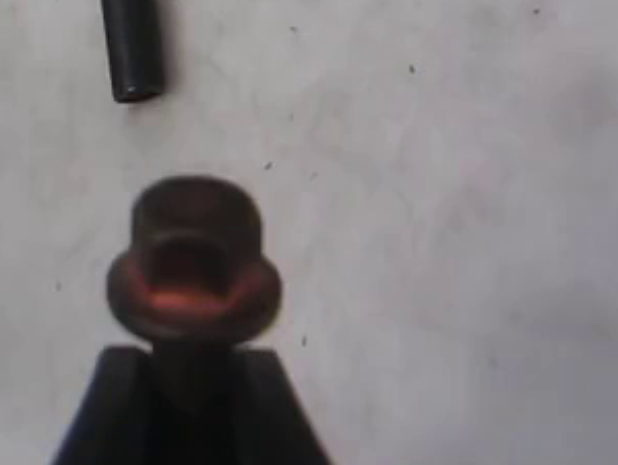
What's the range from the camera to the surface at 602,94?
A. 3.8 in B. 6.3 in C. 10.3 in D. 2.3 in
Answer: C.
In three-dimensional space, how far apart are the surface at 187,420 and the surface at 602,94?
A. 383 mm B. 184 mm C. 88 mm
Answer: B.
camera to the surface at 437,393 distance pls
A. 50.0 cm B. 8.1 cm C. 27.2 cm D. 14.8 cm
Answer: C.
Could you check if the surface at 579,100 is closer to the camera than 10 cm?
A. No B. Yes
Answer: A.
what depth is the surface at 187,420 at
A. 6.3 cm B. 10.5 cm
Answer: B.
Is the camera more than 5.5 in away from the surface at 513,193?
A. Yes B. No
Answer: A.
